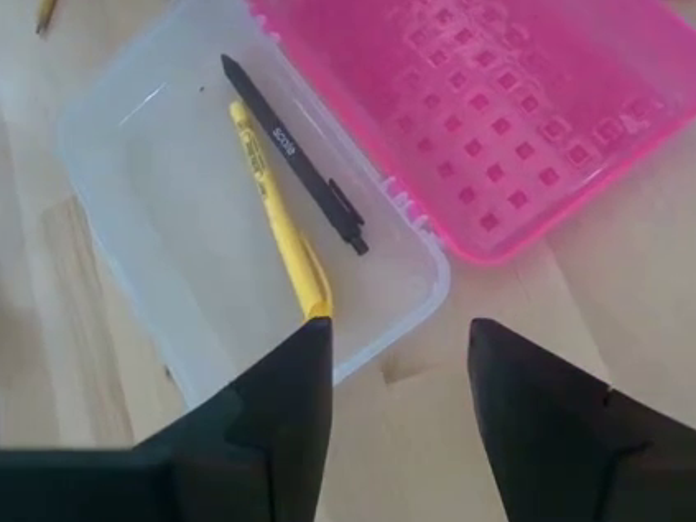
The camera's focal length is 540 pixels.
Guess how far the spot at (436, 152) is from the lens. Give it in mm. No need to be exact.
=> 264
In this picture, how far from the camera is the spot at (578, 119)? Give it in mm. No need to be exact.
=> 246
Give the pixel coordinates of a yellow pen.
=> (282, 211)
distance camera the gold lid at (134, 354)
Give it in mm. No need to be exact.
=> Can't see any gold lid.
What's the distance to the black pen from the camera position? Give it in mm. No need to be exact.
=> 275
